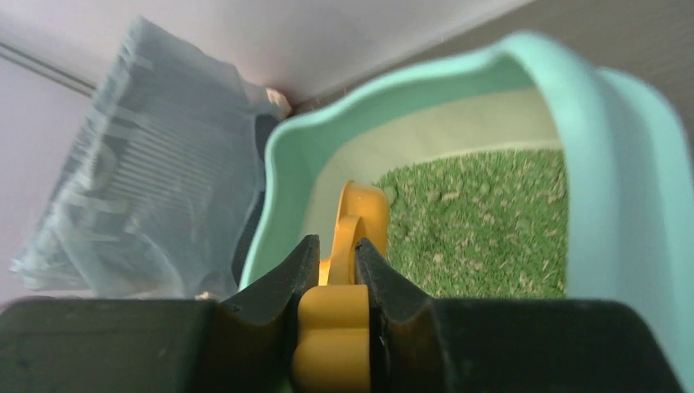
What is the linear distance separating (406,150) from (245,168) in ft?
0.553

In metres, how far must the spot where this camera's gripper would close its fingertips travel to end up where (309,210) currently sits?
0.254

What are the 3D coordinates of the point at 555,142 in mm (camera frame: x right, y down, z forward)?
(187, -51, 309)

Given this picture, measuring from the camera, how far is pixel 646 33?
30.3cm

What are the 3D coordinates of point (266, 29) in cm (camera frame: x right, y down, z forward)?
(-11.8, -26.7, 54.8)

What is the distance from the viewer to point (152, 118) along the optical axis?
302 mm

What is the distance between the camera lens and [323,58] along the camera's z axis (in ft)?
1.934

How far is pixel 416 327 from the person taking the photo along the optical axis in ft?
0.141

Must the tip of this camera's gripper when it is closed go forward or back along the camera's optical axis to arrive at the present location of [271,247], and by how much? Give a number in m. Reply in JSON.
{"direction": "forward", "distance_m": 0.195}

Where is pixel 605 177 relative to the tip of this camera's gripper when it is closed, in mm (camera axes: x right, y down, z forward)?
(117, -28, 3)

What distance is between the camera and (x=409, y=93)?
27.8cm

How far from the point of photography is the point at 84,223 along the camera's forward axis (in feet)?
0.935

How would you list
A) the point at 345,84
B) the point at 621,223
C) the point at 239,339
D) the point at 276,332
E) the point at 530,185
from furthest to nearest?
the point at 345,84, the point at 530,185, the point at 621,223, the point at 276,332, the point at 239,339

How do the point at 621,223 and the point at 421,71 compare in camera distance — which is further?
the point at 421,71

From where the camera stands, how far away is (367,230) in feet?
0.653

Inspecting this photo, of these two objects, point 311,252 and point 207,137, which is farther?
point 207,137

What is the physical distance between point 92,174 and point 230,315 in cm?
29.6

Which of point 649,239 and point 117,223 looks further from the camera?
point 117,223

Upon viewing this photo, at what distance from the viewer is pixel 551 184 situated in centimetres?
30.3

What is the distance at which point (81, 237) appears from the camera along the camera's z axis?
0.290 metres

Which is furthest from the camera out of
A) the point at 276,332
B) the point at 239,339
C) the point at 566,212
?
the point at 566,212

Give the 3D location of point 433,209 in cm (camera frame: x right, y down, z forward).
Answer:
(9.6, 0.9, 37.6)

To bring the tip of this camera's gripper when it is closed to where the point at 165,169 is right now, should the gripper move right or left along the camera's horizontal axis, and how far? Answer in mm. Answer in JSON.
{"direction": "left", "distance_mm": 150}

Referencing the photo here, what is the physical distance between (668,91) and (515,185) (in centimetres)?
13.1

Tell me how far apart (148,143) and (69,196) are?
0.232 ft

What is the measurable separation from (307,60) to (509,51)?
18.25 inches

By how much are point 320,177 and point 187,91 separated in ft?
0.531
